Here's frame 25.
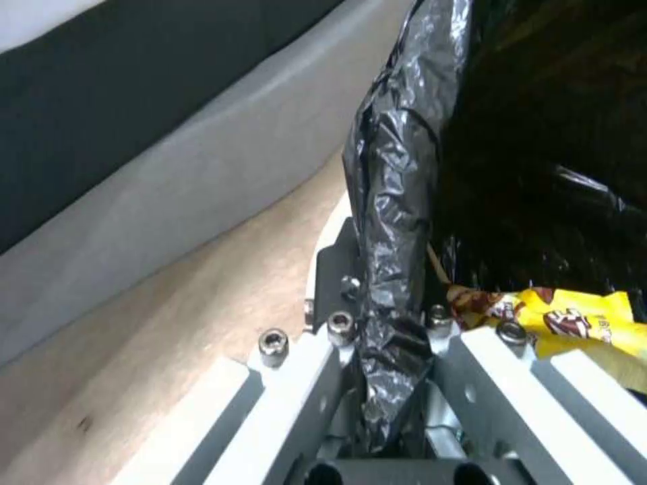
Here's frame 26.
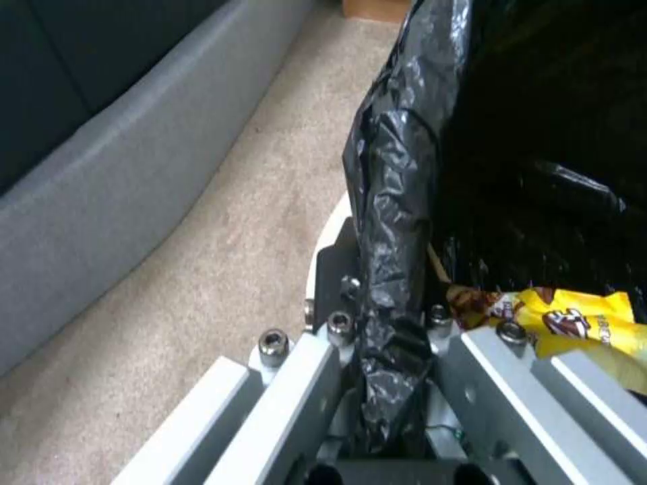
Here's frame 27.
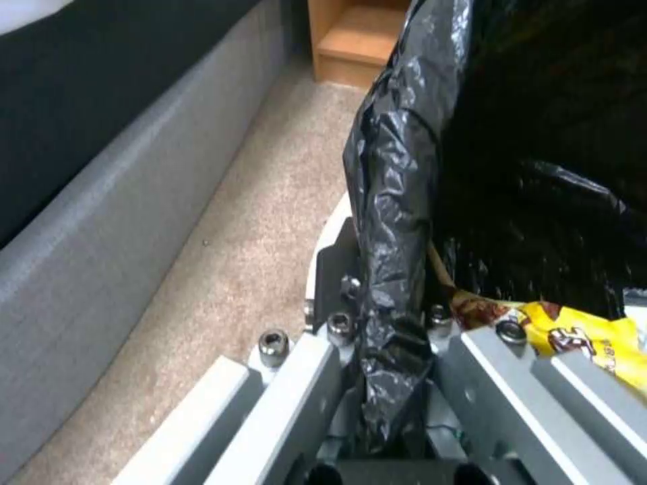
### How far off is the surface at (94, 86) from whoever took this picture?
Maybe 39.0 centimetres.

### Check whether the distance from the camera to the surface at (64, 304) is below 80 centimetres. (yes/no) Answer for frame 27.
Yes

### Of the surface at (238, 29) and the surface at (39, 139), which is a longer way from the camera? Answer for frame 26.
the surface at (238, 29)

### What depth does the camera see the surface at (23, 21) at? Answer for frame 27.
It's 30.5 centimetres away.

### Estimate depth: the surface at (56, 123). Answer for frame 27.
Approximately 36.5 centimetres.

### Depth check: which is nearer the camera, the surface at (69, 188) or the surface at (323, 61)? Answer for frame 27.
The surface at (69, 188).

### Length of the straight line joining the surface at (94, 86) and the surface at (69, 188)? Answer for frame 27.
About 9.8 centimetres apart.

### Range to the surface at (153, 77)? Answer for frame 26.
Approximately 48.7 centimetres.

